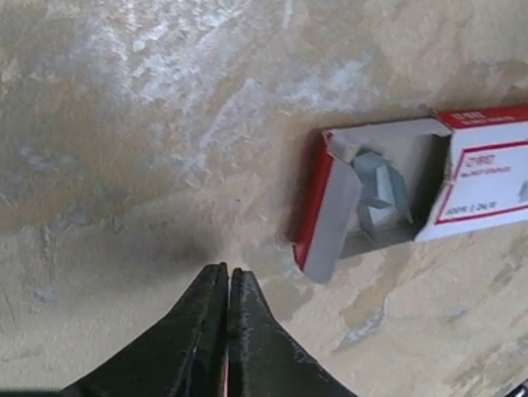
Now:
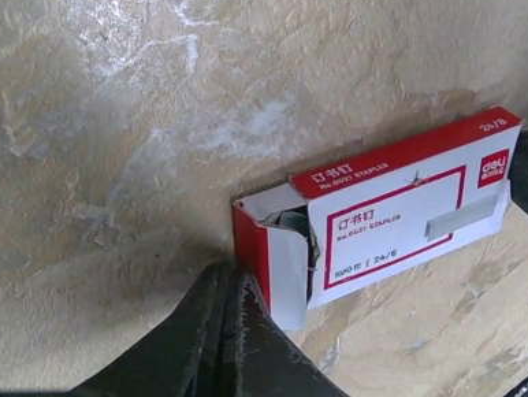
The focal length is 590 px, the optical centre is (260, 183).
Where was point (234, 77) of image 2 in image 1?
[321, 34]
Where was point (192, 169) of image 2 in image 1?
[276, 119]
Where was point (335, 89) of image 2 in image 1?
[406, 53]
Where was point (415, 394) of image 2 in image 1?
[450, 364]
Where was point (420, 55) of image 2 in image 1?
[483, 25]
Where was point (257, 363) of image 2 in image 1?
on the gripper
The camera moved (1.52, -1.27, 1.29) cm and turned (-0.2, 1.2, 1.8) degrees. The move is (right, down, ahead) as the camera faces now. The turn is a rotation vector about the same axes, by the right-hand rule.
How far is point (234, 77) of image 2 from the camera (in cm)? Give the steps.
In image 1: (321, 34)
Lens distortion: small
With the camera's turn undone = (321, 34) rotated by (0.2, -1.2, -1.8) degrees = (304, 30)
Disparity in x = 304 − 234 = 70 px
Pixels from centre = 304 − 260 = 44 px
Depth = (focal length × move right − pixels from centre × move ahead) ÷ disparity = (590 × 1.52 − 44 × 1.29) ÷ 70 = (896.8 − 56.76) ÷ 70 = 840.04 ÷ 70 = 12.0 cm
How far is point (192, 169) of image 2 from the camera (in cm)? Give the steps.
In image 1: (276, 119)
Lens distortion: small
With the camera's turn undone = (276, 119) rotated by (0.2, -1.2, -1.8) degrees = (262, 117)
Disparity in x = 262 − 192 = 70 px
Pixels from centre = 262 − 260 = 2 px
Depth = (focal length × move right − pixels from centre × move ahead) ÷ disparity = (590 × 1.52 − 2 × 1.29) ÷ 70 = (896.8 − 2.58) ÷ 70 = 894.22 ÷ 70 = 12.8 cm
